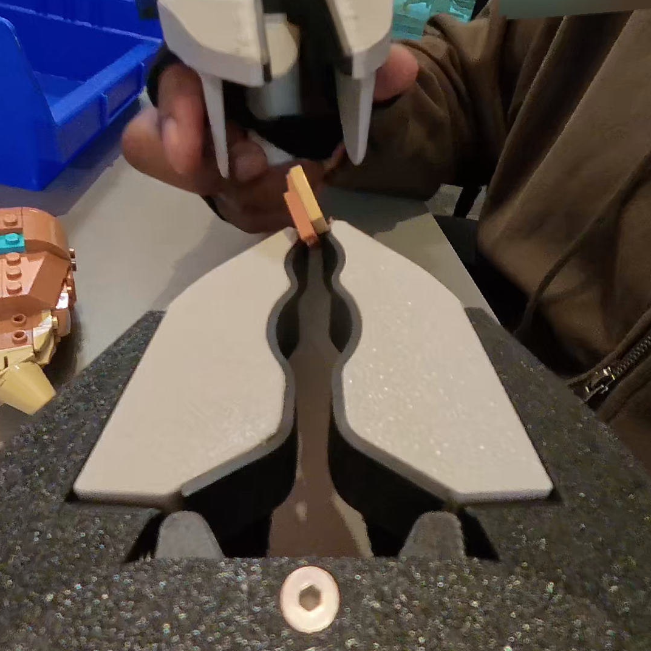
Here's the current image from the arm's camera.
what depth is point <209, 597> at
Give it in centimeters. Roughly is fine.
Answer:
~5 cm
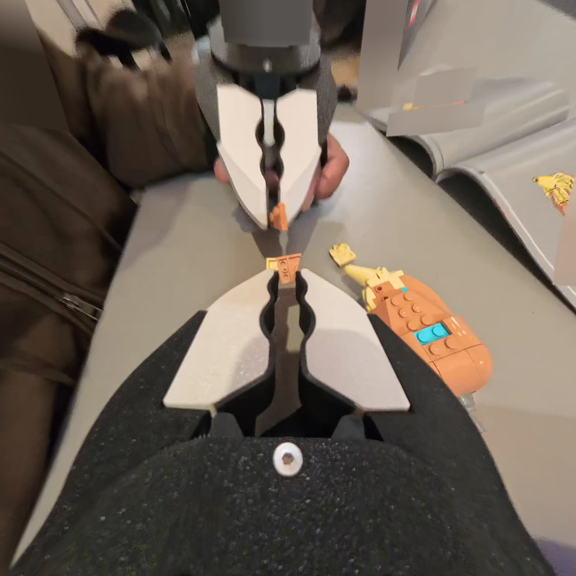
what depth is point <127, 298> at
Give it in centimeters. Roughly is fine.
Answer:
~23 cm
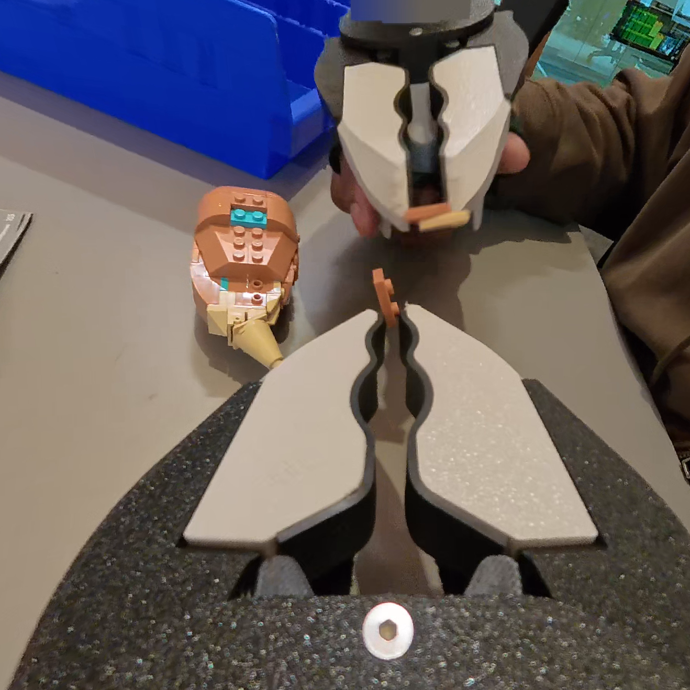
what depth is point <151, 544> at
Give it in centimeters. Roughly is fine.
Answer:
~7 cm
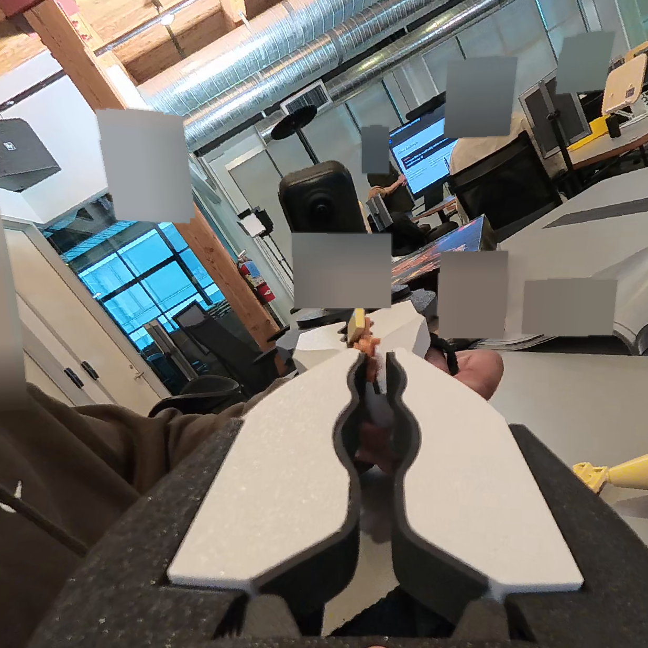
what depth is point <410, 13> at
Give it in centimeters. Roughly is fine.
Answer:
~510 cm
